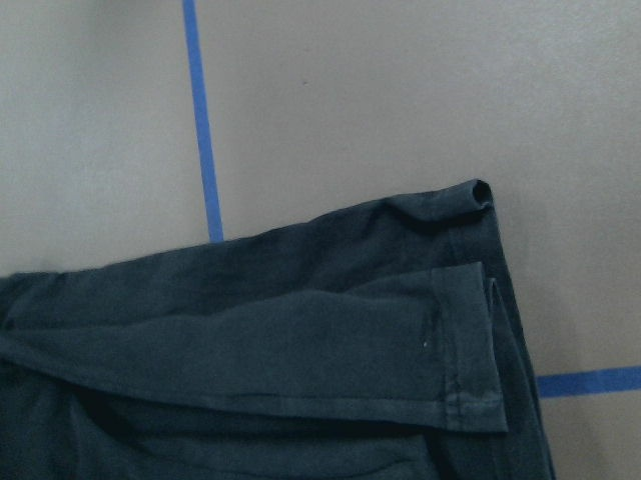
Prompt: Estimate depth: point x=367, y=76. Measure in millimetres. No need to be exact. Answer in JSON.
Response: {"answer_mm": 263}

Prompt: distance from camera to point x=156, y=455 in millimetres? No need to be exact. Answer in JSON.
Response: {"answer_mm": 260}

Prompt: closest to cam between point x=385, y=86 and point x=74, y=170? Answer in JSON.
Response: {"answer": "point x=385, y=86"}

